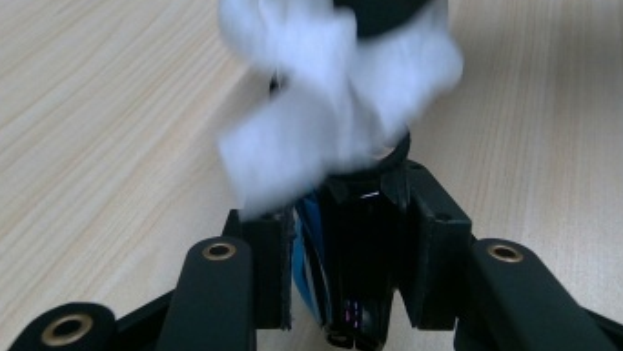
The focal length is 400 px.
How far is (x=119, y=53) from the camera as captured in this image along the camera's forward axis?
0.712ft

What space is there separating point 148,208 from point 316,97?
0.107 meters

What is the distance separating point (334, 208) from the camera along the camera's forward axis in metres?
0.079

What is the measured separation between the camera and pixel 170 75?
0.665 feet

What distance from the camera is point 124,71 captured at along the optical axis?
20.7 centimetres

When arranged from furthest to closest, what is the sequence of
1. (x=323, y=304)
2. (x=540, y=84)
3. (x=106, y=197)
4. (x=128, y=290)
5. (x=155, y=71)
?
1. (x=155, y=71)
2. (x=540, y=84)
3. (x=106, y=197)
4. (x=128, y=290)
5. (x=323, y=304)

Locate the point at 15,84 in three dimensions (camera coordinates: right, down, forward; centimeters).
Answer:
(-16.0, -4.9, 20.6)

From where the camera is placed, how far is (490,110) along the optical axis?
17.6 cm

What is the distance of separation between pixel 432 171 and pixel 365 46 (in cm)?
8.8

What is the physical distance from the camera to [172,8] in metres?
0.243

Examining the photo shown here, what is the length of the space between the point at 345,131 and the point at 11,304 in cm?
13.4

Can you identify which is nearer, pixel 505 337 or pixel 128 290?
pixel 505 337

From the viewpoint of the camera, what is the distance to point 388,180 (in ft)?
0.267

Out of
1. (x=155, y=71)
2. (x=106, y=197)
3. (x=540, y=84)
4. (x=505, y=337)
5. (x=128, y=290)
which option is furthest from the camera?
(x=155, y=71)

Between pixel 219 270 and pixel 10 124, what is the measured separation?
0.185 meters

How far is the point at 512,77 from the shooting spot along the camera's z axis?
0.616 feet

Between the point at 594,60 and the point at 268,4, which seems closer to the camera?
the point at 268,4

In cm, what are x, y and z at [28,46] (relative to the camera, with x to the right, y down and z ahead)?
(-16.9, -7.7, 22.8)

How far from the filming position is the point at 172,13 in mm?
239

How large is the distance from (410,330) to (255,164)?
0.252 ft

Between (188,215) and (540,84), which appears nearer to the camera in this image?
(188,215)

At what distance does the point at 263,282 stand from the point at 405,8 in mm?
64

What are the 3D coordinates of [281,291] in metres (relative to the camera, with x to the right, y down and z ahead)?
(-0.006, 0.023, 0.078)
